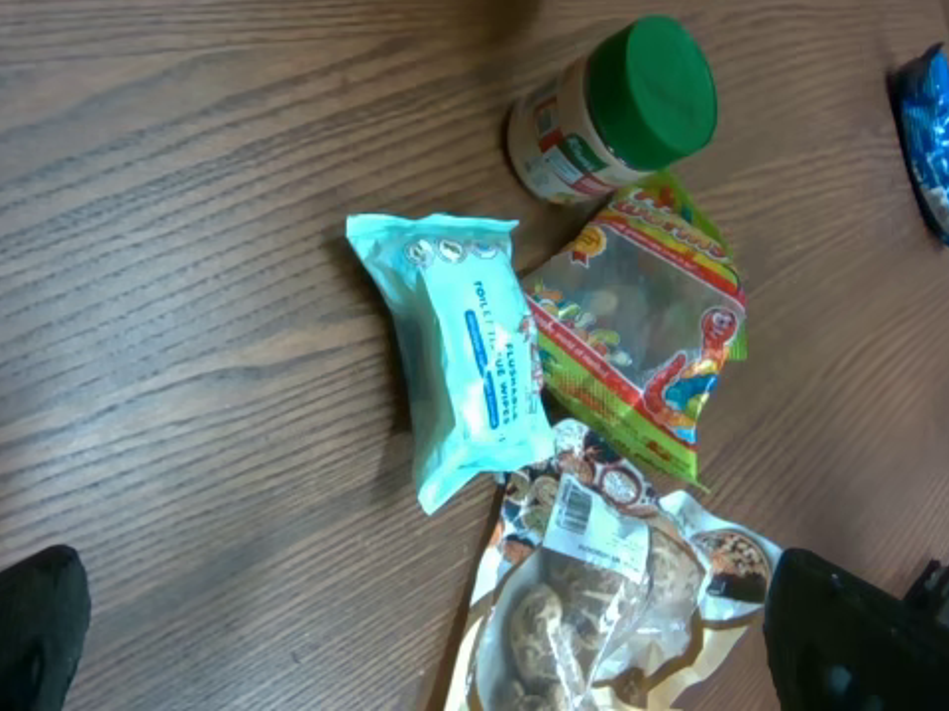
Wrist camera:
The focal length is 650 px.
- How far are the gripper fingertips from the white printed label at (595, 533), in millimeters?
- Distance is 229 mm.
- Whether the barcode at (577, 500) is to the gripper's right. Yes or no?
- yes
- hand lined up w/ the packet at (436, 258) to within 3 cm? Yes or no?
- yes
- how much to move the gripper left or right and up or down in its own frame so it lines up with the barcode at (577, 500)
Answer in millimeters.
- Shift 77 mm right and 127 mm down.
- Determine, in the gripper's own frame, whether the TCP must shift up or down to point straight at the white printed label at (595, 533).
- The gripper should go down.
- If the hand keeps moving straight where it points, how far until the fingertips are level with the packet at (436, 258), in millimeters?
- Roughly 184 mm ahead of the tips.
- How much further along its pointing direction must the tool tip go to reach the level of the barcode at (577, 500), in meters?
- It's 0.178 m.
